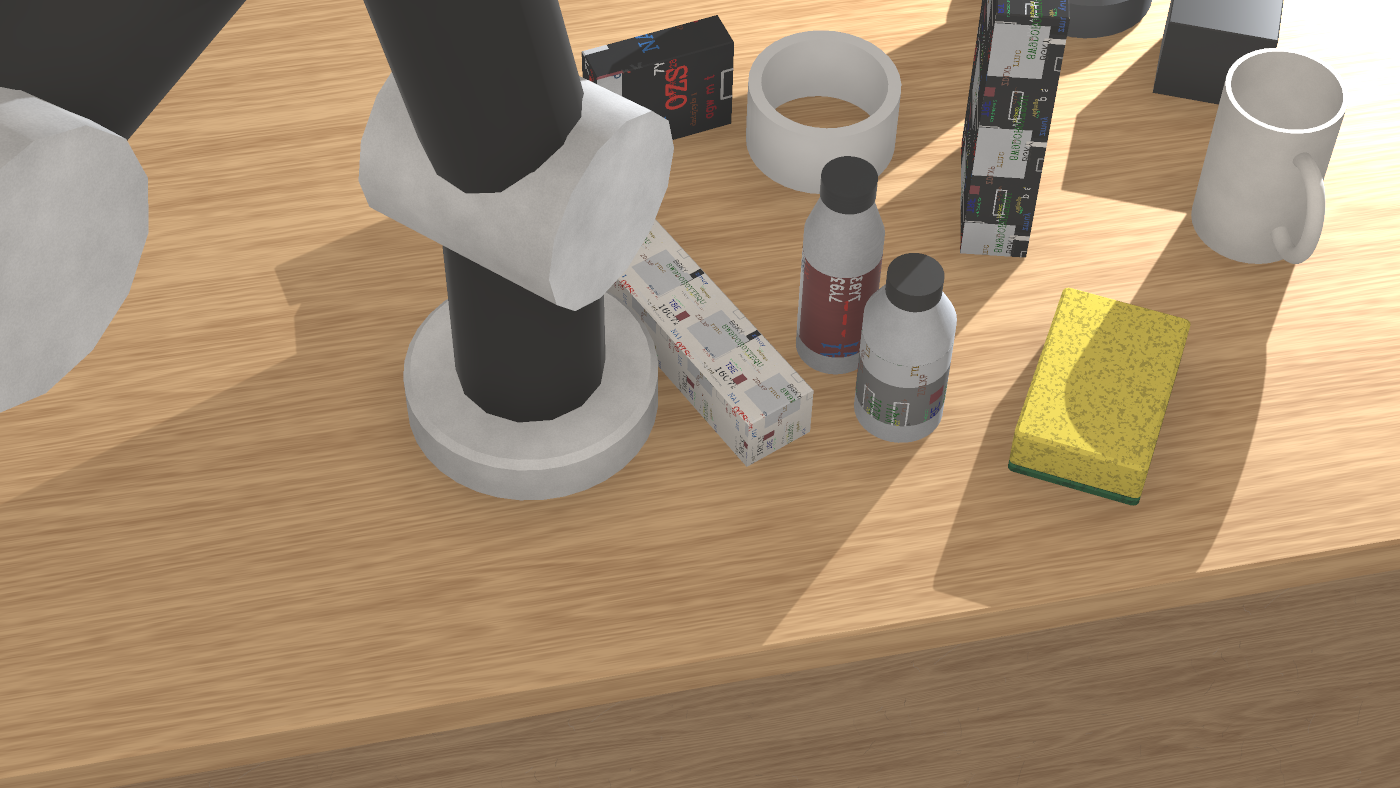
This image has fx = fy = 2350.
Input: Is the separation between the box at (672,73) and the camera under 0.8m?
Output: nope
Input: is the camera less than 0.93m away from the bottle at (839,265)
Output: nope
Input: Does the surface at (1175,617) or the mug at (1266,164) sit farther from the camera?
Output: the surface at (1175,617)
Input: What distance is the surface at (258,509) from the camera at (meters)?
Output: about 1.26m
